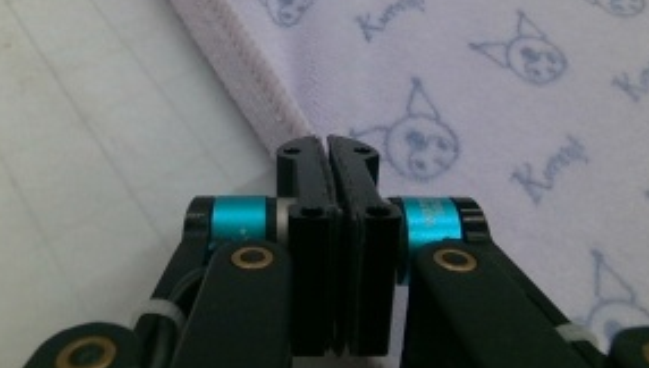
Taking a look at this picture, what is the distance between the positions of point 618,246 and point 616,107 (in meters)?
0.056

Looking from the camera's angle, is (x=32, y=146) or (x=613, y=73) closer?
(x=32, y=146)

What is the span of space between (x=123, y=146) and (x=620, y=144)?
5.11 inches

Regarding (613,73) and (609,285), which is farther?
(613,73)

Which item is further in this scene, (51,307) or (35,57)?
(35,57)

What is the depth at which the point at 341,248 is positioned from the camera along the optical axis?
81 mm

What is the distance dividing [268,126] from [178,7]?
0.164 feet

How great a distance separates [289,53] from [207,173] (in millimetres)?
37

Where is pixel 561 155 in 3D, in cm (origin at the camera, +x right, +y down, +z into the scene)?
(5.9, -0.7, 13.0)

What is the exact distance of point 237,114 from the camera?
0.377ft

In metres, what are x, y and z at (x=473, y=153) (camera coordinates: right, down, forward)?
(0.035, -0.008, 0.122)

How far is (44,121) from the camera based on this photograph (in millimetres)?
111

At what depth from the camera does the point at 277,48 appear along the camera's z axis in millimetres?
124

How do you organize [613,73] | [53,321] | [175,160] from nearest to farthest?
[53,321] < [175,160] < [613,73]

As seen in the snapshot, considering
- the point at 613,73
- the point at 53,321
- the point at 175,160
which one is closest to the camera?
the point at 53,321

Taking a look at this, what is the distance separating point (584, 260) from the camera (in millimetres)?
109

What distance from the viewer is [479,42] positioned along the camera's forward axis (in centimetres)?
15.4

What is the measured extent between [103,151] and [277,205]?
54 mm

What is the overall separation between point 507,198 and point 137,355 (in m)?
0.087

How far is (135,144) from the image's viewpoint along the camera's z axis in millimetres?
114

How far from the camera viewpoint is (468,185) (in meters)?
0.114

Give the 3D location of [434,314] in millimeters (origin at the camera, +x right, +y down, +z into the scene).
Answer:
(14, 17, 67)

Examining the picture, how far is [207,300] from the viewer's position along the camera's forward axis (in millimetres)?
61
